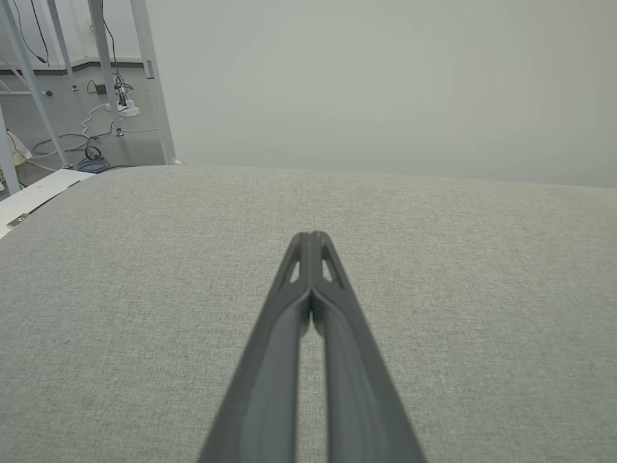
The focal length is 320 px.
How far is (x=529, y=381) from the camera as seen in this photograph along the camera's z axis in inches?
8.40

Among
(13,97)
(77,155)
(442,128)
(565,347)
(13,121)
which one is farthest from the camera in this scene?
(13,97)

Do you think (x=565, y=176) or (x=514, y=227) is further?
(x=565, y=176)

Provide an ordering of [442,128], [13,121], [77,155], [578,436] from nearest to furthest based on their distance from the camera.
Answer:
1. [578,436]
2. [442,128]
3. [77,155]
4. [13,121]

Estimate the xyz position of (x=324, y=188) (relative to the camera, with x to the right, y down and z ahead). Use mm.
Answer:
(20, -57, 408)

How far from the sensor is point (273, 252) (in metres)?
0.298

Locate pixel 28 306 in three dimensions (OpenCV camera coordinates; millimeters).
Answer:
(-228, 61, 242)

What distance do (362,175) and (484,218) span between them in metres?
0.170

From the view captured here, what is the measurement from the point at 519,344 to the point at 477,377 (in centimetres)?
4.8

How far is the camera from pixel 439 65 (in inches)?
22.13

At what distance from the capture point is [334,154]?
0.687 meters

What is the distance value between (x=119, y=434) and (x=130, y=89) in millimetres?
2528

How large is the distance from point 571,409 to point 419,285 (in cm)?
12.4

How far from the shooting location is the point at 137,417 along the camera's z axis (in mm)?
185

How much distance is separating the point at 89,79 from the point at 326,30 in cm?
274.9

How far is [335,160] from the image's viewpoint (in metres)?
0.694

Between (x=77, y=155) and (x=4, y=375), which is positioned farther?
(x=77, y=155)

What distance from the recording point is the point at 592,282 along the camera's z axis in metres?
0.285

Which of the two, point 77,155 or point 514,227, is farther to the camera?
point 77,155

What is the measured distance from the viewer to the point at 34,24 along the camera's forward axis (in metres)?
2.176

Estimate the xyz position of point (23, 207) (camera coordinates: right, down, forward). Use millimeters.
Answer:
(-652, -55, 674)

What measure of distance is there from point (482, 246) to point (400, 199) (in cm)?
10.8

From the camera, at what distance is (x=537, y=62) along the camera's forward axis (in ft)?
1.798
